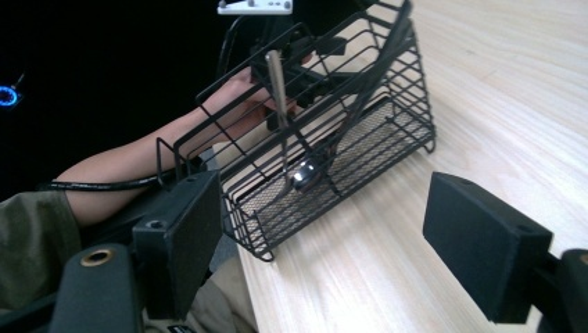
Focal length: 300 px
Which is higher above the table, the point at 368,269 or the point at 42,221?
the point at 42,221
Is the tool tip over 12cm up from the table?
yes
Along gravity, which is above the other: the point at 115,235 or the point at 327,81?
the point at 327,81
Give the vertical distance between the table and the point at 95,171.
10.1cm
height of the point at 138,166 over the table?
8.1cm
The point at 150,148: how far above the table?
8.9cm
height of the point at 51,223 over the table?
9.1cm
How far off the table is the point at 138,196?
4.6cm
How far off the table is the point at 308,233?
0.0cm
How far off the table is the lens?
25.5cm
